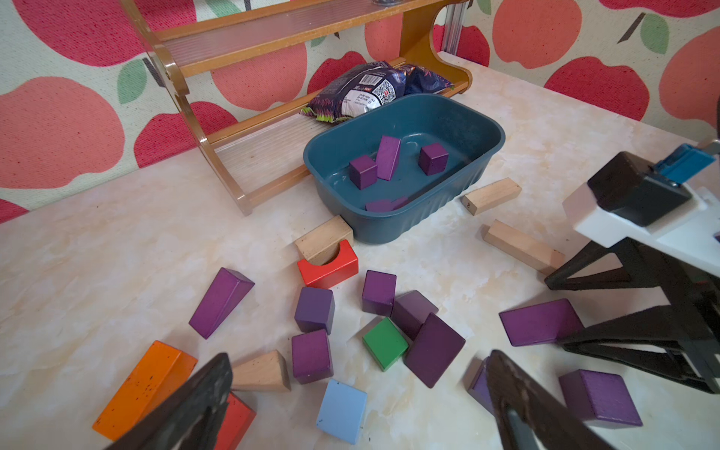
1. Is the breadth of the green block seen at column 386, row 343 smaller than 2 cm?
nope
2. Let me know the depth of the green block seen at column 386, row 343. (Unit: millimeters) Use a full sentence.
From the lens, the green block seen at column 386, row 343 is about 219 mm away.
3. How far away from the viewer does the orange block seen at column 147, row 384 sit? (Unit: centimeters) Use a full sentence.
The z-distance from the camera to the orange block seen at column 147, row 384 is 19 cm.
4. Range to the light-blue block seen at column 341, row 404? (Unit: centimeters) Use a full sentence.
Along the camera's viewing axis, the light-blue block seen at column 341, row 404 is 18 cm out.
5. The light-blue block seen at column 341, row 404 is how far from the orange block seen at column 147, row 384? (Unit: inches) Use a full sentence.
The direct distance between the orange block seen at column 147, row 384 and the light-blue block seen at column 341, row 404 works out to 6 in.
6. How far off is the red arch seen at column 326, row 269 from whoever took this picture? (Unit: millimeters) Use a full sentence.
Relative to the camera, the red arch seen at column 326, row 269 sits at a depth of 252 mm.
